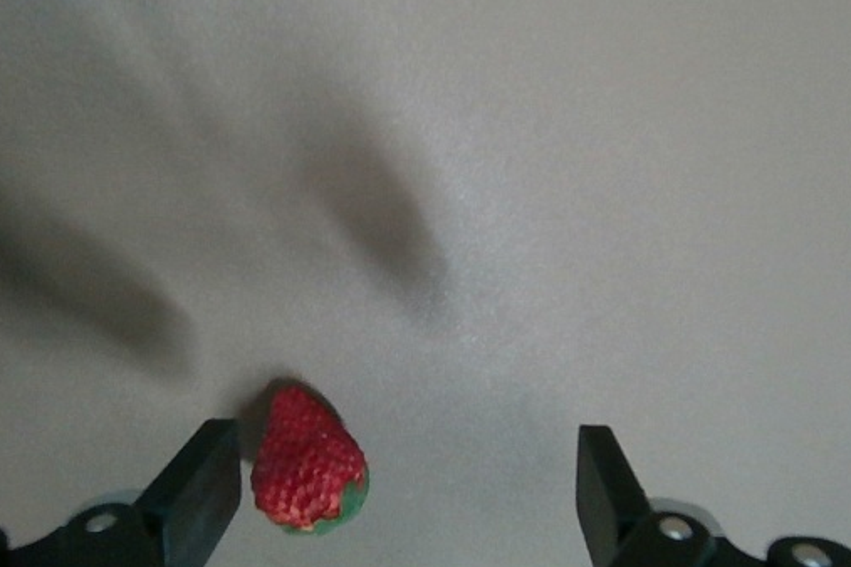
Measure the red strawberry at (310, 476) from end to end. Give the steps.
Real span ~ 3.0 cm
Edges: (295, 532), (329, 409)
Apparent span = sqrt((329 - 295)**2 + (532 - 409)**2) = 128 px
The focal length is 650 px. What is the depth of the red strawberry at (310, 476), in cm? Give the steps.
Depth = focal length * real span / apparent span = 650 * 3.0 / 128 = 15.2 cm
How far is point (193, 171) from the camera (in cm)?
15.9
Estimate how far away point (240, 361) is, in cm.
17.8
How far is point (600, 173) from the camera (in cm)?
19.6
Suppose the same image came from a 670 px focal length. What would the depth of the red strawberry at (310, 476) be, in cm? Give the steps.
Depth = focal length * real span / apparent span = 670 * 3.0 / 128 = 15.7 cm
